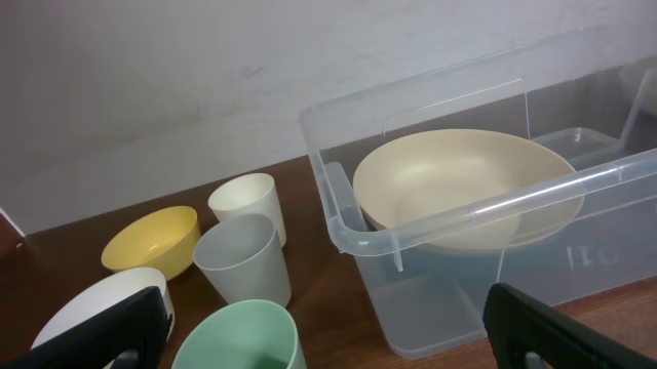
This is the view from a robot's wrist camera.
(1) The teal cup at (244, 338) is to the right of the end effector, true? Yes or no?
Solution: no
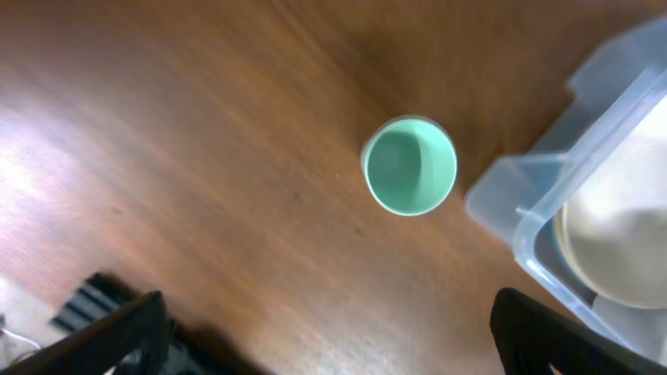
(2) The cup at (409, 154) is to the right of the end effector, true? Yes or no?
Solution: yes
